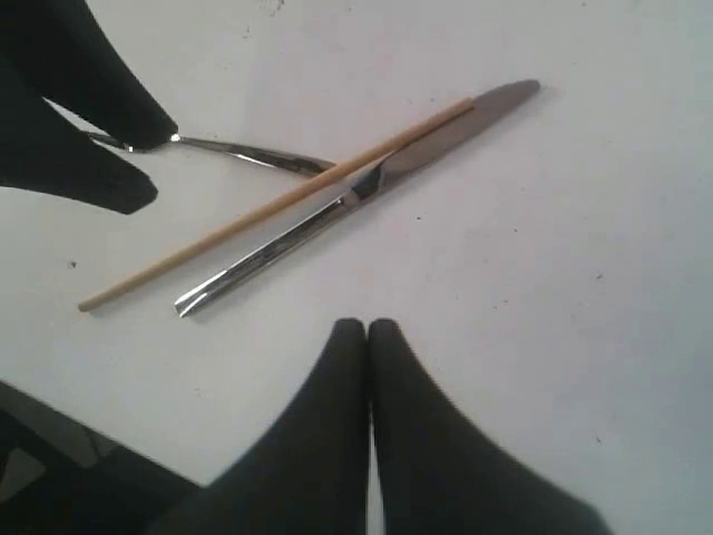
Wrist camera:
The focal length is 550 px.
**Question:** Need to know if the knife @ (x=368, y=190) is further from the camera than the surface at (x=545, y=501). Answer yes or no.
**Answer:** Yes.

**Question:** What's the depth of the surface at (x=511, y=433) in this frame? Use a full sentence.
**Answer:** The depth at the surface at (x=511, y=433) is 23.8 cm.

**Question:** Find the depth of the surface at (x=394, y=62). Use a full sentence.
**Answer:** The depth of the surface at (x=394, y=62) is 28.1 cm.

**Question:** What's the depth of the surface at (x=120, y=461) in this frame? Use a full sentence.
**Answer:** The distance between the lens and the surface at (x=120, y=461) is 30.3 cm.

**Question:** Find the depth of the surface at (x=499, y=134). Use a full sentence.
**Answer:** The range from the camera to the surface at (x=499, y=134) is 26.1 cm.

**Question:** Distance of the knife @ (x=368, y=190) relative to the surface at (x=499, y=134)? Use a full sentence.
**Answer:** In the real scene, the surface at (x=499, y=134) and the knife @ (x=368, y=190) are separated by 6.8 cm, point to point.

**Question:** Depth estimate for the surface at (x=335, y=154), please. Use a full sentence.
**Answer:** The photo places the surface at (x=335, y=154) at a depth of 28.2 cm.

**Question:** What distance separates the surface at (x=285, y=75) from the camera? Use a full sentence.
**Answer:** The photo places the surface at (x=285, y=75) at a depth of 29.8 cm.

